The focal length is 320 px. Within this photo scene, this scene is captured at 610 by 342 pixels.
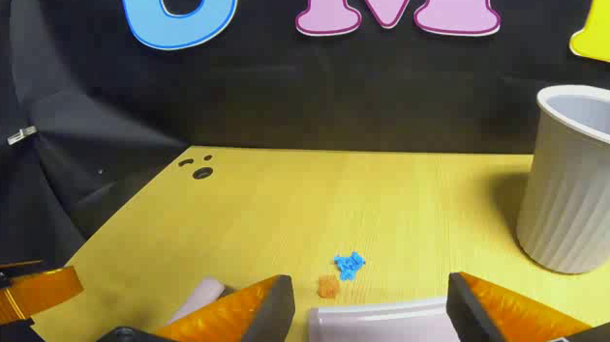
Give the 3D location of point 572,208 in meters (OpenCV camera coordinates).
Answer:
(0.310, 0.061, 0.262)

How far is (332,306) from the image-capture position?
0.38m

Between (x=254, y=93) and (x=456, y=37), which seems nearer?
(x=456, y=37)

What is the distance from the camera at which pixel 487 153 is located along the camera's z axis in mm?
606

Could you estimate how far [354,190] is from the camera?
59.4 centimetres

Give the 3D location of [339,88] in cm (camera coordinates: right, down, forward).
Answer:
(6.4, -18.4, 58.3)

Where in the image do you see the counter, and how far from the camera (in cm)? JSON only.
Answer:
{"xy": [366, 200], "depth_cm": 56.1}

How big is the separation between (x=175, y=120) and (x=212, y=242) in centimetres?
40.9

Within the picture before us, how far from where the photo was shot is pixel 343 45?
51.0cm

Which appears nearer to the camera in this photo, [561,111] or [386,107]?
[561,111]

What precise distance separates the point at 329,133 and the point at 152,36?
0.47 meters

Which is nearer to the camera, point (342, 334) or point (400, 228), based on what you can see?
point (342, 334)

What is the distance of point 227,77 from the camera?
621mm

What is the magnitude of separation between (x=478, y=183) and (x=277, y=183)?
41.5 cm

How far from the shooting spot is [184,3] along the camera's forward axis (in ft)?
1.56

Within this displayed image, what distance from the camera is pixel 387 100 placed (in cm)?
57.7

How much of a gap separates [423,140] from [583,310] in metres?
0.50

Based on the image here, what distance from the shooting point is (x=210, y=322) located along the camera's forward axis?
0.360ft
